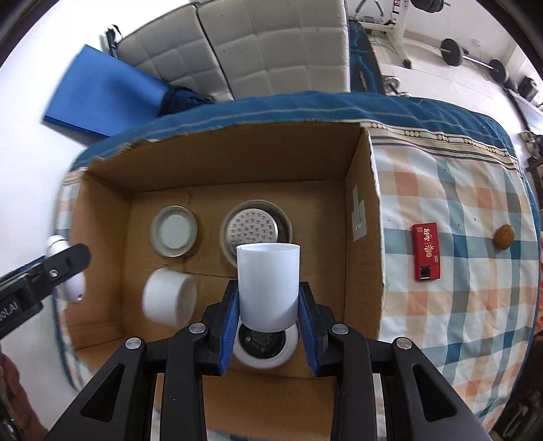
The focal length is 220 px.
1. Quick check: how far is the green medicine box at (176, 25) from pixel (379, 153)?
Not in frame.
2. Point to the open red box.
No open red box in view.
